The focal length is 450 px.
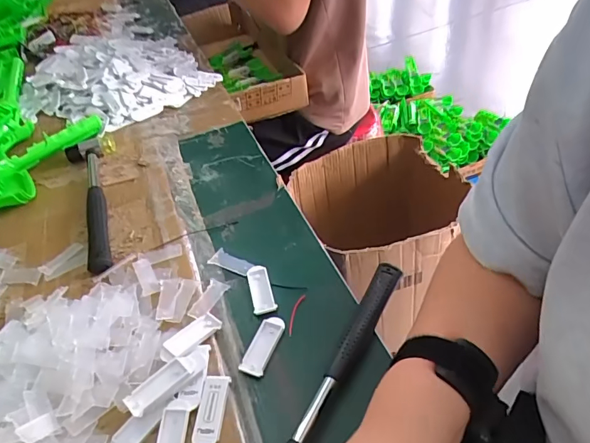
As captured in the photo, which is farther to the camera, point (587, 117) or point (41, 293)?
point (41, 293)

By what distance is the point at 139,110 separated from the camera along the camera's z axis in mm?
701

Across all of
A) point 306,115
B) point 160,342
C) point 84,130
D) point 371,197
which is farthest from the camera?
point 371,197

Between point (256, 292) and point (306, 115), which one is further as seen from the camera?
point (306, 115)

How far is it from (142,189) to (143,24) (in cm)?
64.3

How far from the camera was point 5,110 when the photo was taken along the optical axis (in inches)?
26.69

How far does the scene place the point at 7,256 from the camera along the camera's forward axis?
50.9 centimetres

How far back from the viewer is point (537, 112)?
25.6 centimetres

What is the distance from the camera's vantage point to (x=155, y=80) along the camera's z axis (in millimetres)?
740

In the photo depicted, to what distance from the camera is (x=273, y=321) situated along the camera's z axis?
1.345ft

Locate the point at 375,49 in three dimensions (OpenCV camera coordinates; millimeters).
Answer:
(423, -906, 2348)

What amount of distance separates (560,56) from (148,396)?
361mm

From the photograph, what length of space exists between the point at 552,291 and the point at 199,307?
299mm

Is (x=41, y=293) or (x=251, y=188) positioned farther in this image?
(x=251, y=188)

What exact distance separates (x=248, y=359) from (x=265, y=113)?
0.596 meters

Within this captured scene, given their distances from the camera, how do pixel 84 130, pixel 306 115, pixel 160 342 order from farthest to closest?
1. pixel 306 115
2. pixel 84 130
3. pixel 160 342

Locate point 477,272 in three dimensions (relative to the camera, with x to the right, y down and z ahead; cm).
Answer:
(13.6, 3.8, 33.1)

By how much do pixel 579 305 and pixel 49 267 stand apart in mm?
488

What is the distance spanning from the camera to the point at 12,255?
0.513 meters

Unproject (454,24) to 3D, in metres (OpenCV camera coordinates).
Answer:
(0.776, -0.957, 2.171)

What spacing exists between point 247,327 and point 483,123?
1.416m

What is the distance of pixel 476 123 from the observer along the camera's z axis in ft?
5.100

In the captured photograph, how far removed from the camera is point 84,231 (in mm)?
524
